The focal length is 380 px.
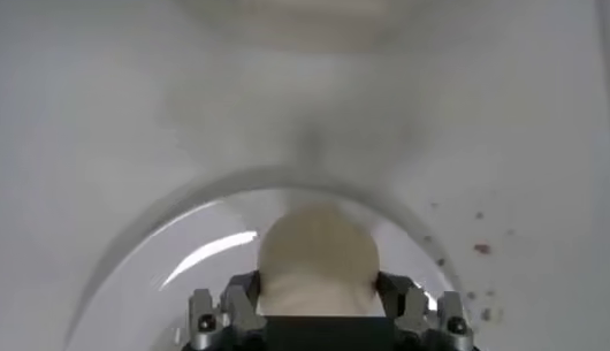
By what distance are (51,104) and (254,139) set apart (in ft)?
0.586

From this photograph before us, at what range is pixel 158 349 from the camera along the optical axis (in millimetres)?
302

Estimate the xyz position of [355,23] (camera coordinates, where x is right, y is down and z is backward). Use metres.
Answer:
(0.049, -0.149, -0.375)

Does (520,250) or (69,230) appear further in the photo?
(520,250)

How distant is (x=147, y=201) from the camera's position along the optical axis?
323 millimetres

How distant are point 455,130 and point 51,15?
0.389 m

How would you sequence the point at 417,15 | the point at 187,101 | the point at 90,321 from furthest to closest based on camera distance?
1. the point at 417,15
2. the point at 187,101
3. the point at 90,321

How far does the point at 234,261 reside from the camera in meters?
0.318

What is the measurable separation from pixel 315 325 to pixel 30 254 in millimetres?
274

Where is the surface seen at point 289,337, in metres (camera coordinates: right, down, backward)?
(-0.006, 0.065, -0.147)

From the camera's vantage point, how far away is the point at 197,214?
30.9cm

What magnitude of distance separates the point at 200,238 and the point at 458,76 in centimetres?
29.4

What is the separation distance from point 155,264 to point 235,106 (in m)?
0.154

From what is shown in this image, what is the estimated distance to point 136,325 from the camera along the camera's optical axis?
30.0 cm

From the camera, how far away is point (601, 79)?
0.400 meters

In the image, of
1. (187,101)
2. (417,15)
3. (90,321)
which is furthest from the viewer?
(417,15)

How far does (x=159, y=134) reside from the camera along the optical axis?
0.334 m

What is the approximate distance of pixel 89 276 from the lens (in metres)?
0.307

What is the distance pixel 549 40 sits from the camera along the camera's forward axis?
15.86 inches

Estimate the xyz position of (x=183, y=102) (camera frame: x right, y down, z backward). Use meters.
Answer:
(-0.110, -0.065, -0.341)

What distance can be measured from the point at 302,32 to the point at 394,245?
21.9 cm

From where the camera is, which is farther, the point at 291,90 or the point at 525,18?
the point at 525,18
